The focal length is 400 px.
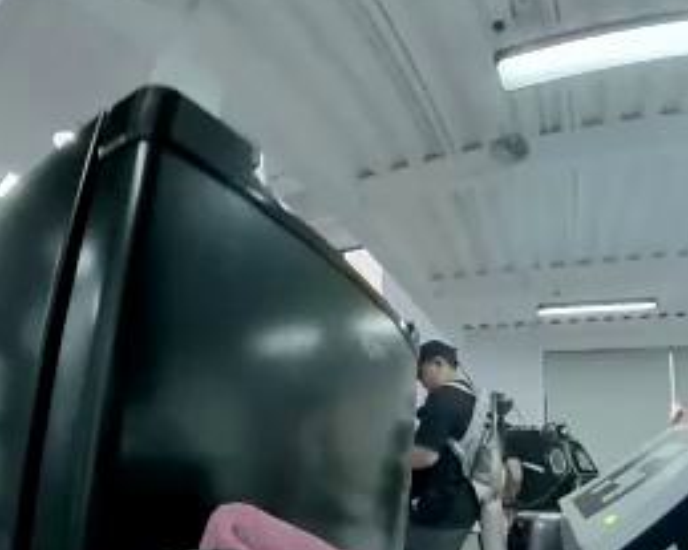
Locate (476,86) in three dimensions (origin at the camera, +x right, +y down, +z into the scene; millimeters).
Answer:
(750, -1020, 2235)

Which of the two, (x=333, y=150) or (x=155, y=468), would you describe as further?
(x=333, y=150)

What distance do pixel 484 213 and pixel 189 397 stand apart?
351.9cm

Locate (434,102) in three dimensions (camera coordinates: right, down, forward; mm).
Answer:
(538, -976, 2361)

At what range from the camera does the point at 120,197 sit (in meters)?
0.13

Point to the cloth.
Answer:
[280,546]

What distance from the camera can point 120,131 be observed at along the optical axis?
0.478ft

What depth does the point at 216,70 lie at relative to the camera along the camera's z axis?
1659 millimetres

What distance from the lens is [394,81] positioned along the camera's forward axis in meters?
2.23

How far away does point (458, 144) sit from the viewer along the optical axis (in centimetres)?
267.4

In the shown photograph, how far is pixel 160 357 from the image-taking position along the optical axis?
127mm

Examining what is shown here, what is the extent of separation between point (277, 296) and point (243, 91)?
2.04 metres

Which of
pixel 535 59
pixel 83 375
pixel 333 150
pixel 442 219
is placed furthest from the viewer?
pixel 442 219

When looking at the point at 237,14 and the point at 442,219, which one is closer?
the point at 237,14

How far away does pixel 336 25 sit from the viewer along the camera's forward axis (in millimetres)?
1893

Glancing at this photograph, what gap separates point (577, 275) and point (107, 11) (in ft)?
13.98

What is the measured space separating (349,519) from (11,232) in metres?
0.28

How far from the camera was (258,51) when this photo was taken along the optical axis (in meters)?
1.99
